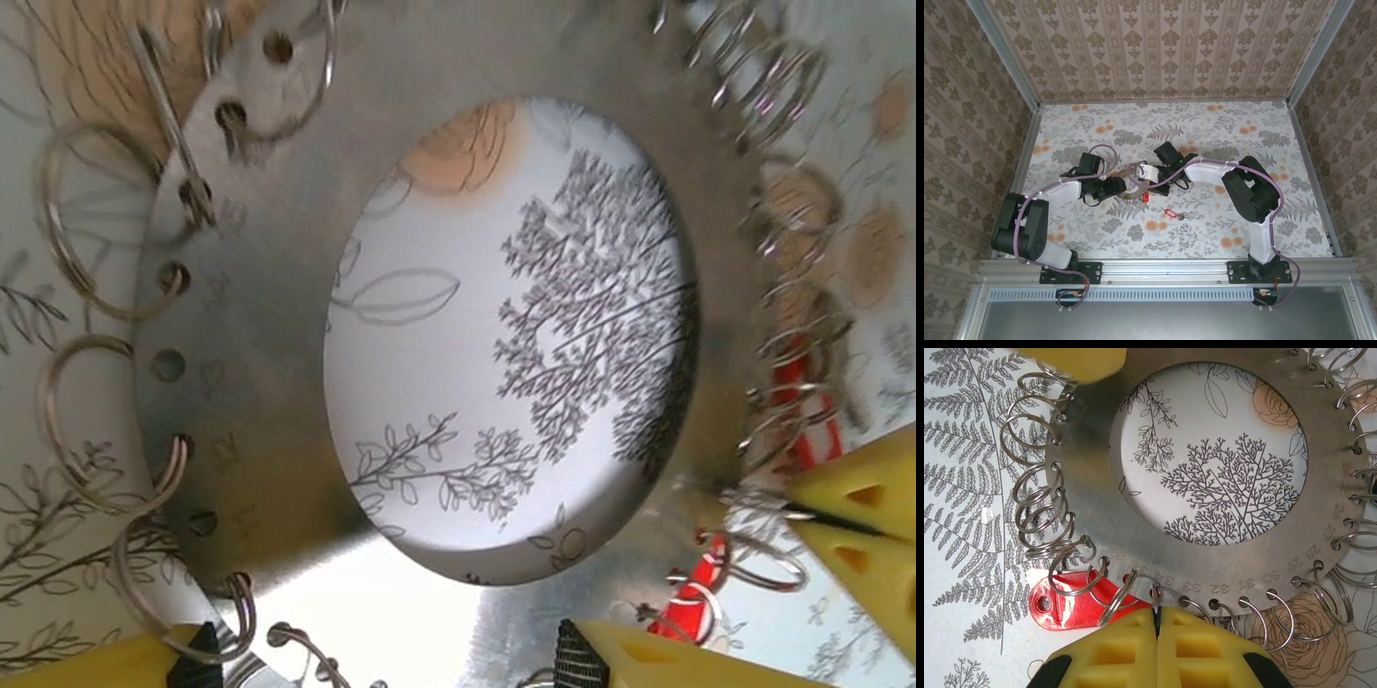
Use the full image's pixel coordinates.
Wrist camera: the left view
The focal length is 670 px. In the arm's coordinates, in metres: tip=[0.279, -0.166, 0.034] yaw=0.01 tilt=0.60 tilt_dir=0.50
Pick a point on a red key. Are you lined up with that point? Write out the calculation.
Red key: pixel (804, 448)
Spot straight below the gripper: (325, 595)
Error right in the image ≈ 0.145 m
Error up in the image ≈ 0.006 m
Image right, in the arm's axes = (cos(yaw), sin(yaw)) = (cos(0.01), sin(0.01)) = (1.000, 0.010)
Image up, in the arm's axes = (-sin(yaw), cos(yaw)) = (-0.010, 1.000)
Move = error right * image right + error up * image up = 0.145 * (1.000, 0.010) + 0.006 * (-0.010, 1.000) = (0.145, 0.007) m
Goal = tip + move = (0.279, -0.166) + (0.145, 0.007) = (0.424, -0.159) m
Distance to move = sqrt(0.145^2 + 0.007^2) = 0.145 m
Lined up (within 0.02 m)? 0.145 >= 0.02, so no
